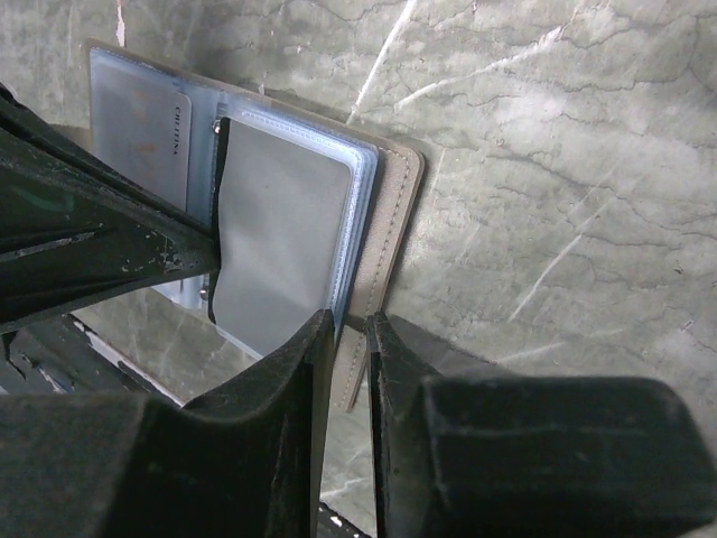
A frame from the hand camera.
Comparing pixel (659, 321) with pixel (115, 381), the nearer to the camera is pixel (659, 321).
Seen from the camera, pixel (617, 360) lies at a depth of 11.6 cm.
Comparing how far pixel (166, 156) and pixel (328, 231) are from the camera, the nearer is pixel (328, 231).
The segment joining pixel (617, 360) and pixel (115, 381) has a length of 27.3 cm.
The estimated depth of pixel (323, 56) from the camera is 13.9 cm.
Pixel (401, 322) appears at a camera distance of 14.9 cm.
